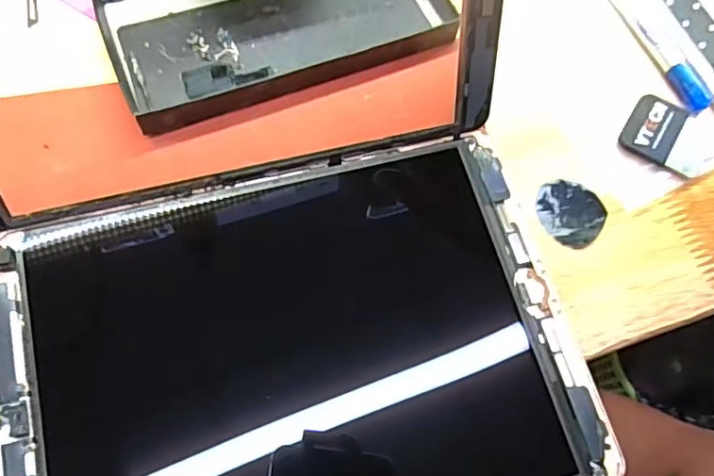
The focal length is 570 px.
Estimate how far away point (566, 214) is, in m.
0.28
